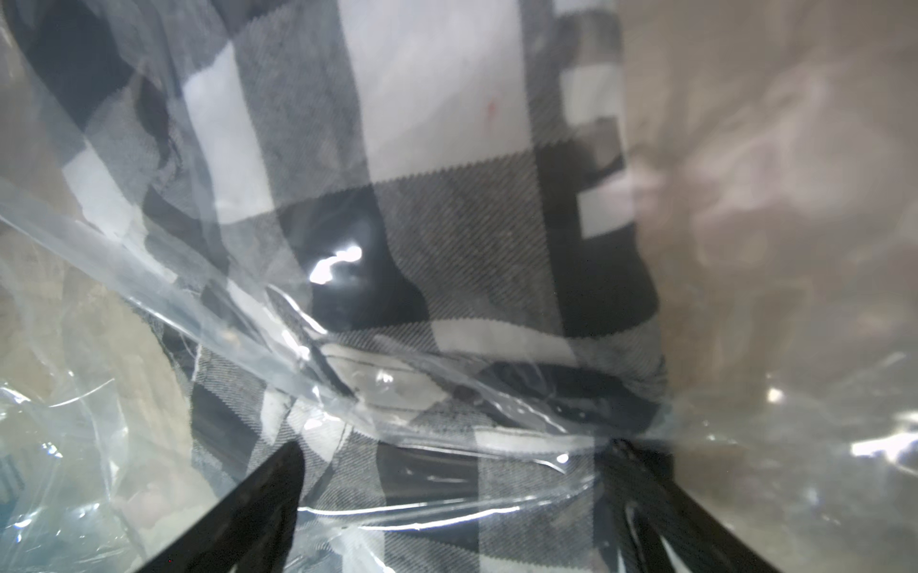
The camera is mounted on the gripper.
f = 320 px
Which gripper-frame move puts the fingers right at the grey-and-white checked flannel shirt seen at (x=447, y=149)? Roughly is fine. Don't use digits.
Left two millimetres / up eighty-one millimetres / forward sixteen millimetres
